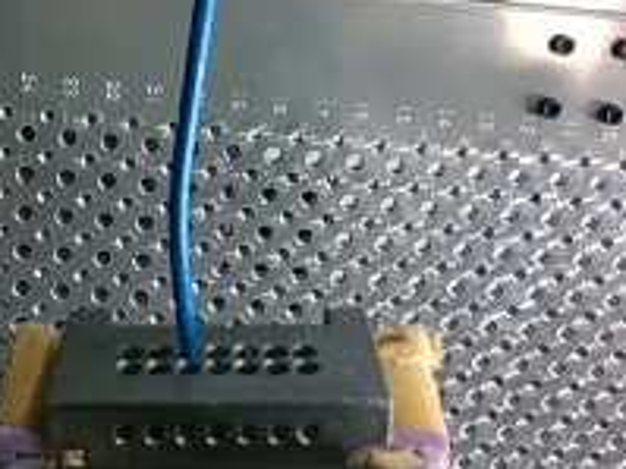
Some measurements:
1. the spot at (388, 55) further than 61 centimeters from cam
nope
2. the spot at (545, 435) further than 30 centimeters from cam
yep
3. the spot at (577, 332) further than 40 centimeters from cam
yep
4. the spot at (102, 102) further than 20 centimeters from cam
yep
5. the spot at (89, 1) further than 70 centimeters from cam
nope
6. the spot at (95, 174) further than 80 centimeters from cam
nope
